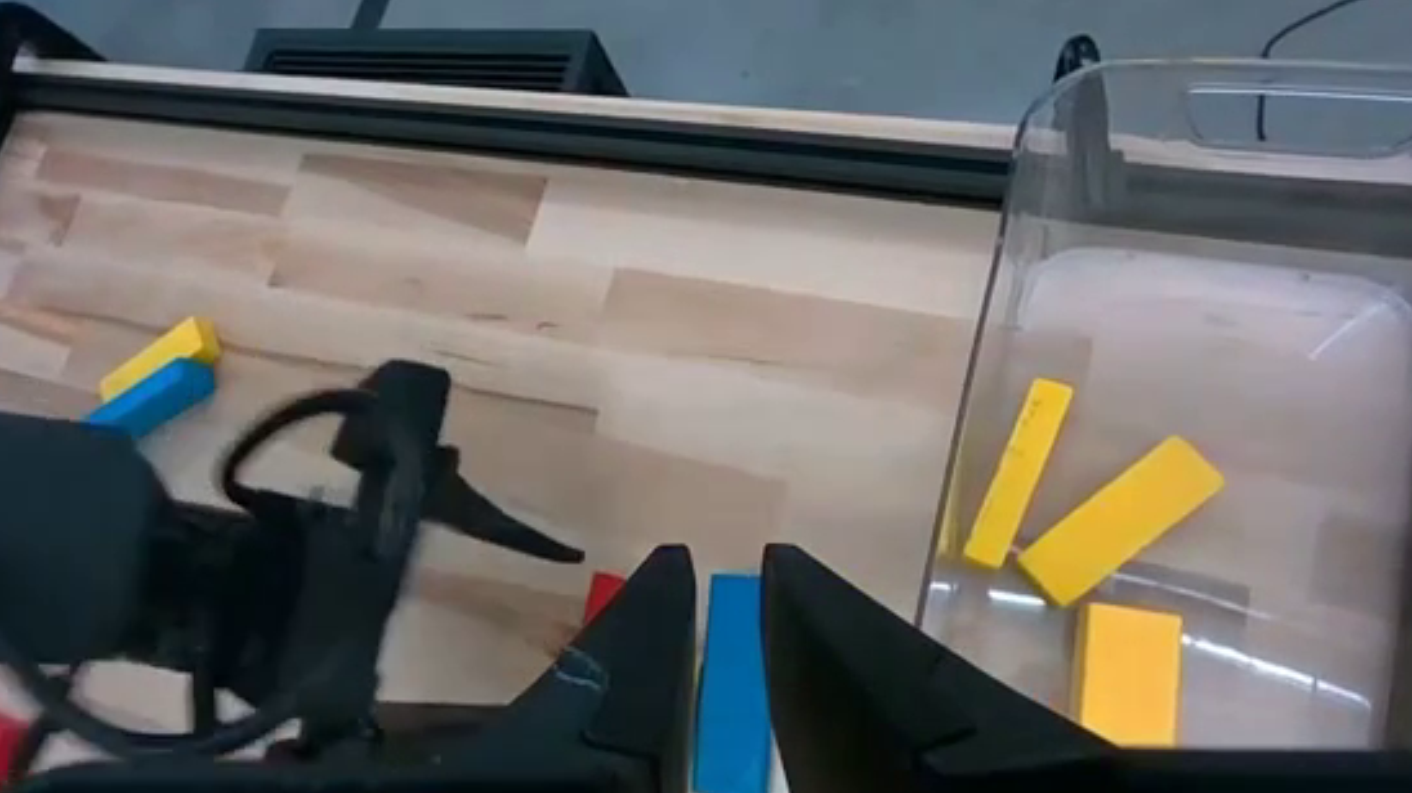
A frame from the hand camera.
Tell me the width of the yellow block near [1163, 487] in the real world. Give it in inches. Maybe 1.0in.
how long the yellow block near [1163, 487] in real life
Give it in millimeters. I'd guess 76mm.
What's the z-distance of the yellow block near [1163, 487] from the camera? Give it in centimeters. That's 31.1cm.
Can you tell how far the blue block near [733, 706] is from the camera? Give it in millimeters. About 342mm from the camera.
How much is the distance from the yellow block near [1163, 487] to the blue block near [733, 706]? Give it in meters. Straight line: 0.185m.
